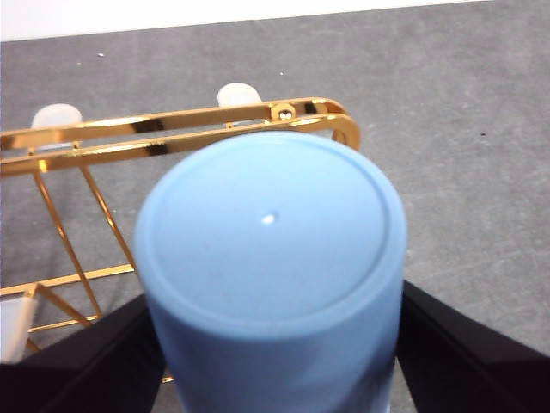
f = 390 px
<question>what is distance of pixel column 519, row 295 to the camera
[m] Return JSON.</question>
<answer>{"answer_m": 0.280}</answer>
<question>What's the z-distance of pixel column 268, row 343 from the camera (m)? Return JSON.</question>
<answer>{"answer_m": 0.066}</answer>
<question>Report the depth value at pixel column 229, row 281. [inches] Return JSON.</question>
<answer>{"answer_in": 2.8}</answer>
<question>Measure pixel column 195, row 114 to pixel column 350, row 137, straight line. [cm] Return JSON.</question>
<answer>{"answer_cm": 5.3}</answer>
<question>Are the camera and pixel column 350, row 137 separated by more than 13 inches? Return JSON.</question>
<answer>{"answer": false}</answer>
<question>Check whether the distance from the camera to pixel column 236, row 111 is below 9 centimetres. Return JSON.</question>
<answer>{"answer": false}</answer>
